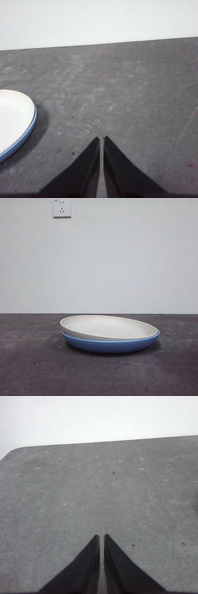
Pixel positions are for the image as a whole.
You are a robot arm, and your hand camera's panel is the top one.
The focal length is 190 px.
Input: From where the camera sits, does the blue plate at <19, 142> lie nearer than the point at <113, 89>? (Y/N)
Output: Y
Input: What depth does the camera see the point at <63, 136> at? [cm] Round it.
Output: It's roughly 31 centimetres from the lens.
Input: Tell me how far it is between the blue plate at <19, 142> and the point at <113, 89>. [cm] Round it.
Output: Straight line: 23 centimetres.
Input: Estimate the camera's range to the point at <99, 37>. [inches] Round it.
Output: I'd say 28 inches.
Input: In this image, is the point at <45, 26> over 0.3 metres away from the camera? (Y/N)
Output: Y
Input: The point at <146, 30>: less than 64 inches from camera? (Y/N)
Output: Y
